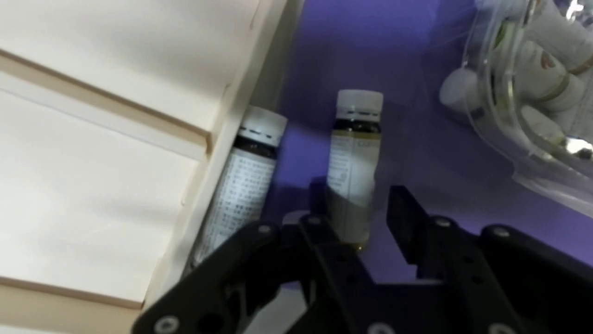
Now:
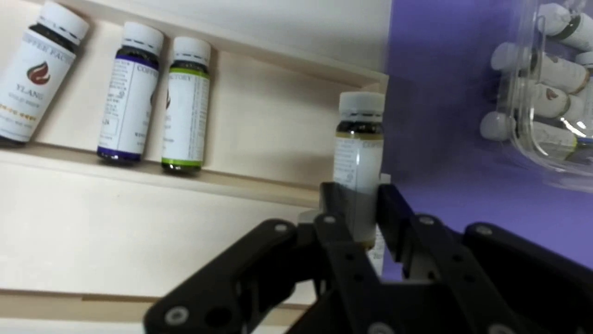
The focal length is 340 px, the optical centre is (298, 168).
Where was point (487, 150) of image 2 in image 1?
[443, 127]
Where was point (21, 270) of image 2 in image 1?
out of view
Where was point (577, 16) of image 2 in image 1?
out of view
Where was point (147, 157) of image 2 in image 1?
out of view
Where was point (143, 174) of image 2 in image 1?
out of view
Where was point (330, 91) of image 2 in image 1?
out of view
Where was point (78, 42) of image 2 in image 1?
out of view
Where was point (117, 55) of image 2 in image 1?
out of view
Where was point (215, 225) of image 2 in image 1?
out of view
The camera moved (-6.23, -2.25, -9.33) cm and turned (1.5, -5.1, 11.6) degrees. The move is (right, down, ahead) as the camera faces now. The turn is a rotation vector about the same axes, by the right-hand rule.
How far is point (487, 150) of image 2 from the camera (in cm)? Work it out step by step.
Same point in image 1: (443, 127)
Lens distortion: small
With the camera's turn undone = (443, 127) rotated by (-1.5, 5.1, -11.6) degrees = (468, 102)
Parallax in y = 102 - 150 = -48 px
Pixels from centre = 102 - 168 = -66 px
Depth = (focal length * move down - pixels from centre * move ahead) / parallax = (340 * (-2.25) - (-66) * (-9.33)) / (-48) = (-765 - 615.78) / (-48) = -1380.78 / (-48) = 28.8 cm
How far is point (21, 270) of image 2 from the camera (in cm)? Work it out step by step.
Same point in image 1: out of view, so can't triangulate
Depth by eye ~ 20.4 cm
